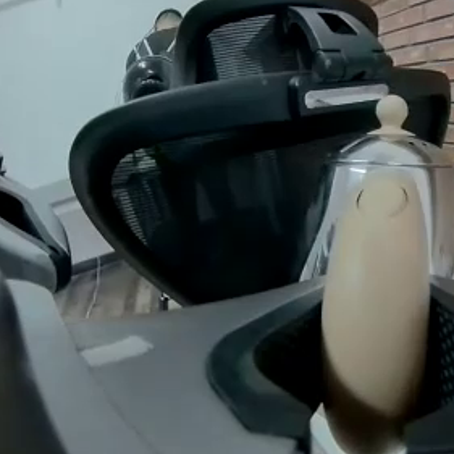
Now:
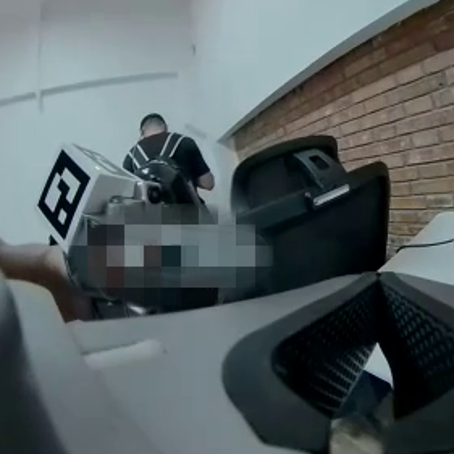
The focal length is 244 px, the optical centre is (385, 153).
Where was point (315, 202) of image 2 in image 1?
[307, 101]
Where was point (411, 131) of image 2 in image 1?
out of view
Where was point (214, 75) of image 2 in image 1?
out of view
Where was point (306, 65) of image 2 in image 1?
out of view
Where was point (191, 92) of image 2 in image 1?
out of view
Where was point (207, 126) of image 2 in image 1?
hidden
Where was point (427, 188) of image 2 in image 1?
out of view
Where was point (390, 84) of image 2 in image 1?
out of view
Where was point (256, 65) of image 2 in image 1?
out of view
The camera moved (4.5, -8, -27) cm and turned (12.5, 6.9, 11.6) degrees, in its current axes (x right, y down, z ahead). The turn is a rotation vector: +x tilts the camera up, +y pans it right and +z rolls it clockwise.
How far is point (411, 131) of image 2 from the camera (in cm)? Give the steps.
Same point in image 1: out of view, so can't triangulate
Depth ≈ 90.6 cm
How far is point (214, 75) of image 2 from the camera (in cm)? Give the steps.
Same point in image 1: out of view, so can't triangulate
Depth ≈ 174.0 cm
